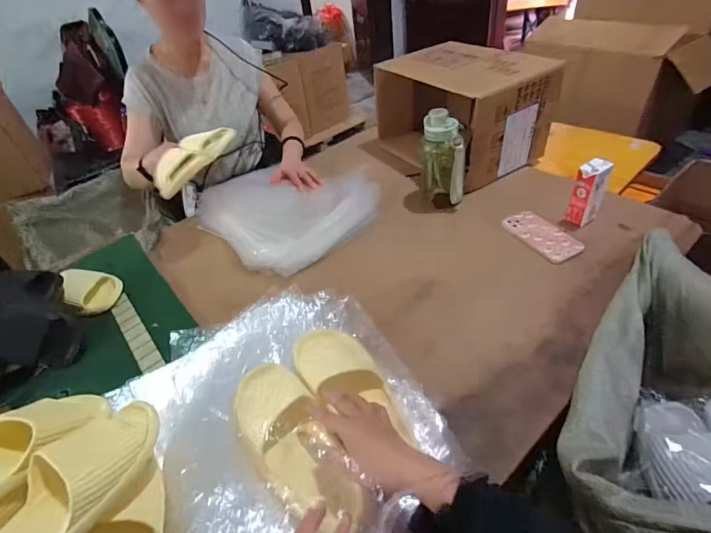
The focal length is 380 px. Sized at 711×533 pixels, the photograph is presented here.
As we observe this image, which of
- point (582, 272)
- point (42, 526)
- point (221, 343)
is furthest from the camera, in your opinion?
point (582, 272)

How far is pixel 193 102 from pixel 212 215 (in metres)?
0.34

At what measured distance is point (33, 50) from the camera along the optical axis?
1712 mm

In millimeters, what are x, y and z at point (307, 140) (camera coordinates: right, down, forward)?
(-293, -764, 2292)

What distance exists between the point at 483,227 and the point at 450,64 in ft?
1.36

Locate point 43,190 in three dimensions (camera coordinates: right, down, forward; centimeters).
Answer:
(-125.3, -30.5, 151.6)

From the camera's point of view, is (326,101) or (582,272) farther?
(326,101)

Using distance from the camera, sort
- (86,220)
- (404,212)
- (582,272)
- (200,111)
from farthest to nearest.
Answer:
(86,220) → (200,111) → (404,212) → (582,272)

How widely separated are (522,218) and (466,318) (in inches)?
11.78

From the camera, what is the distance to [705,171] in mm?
1160

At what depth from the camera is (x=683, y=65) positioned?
54.37 inches

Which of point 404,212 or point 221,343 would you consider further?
point 404,212

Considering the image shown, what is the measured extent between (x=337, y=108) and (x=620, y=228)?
201.8 centimetres

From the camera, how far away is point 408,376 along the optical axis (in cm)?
57.4

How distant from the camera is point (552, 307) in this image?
0.65 m

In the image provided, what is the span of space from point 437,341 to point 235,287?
0.41 meters

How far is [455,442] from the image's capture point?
503 millimetres

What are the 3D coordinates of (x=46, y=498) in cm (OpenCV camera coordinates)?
(-34.1, 25.7, 41.7)

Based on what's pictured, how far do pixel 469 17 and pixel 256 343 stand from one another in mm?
2608

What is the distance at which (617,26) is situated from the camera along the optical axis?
1496 millimetres

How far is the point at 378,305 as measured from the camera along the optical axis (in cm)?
68.0

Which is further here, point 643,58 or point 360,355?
point 643,58

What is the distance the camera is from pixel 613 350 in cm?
56.7
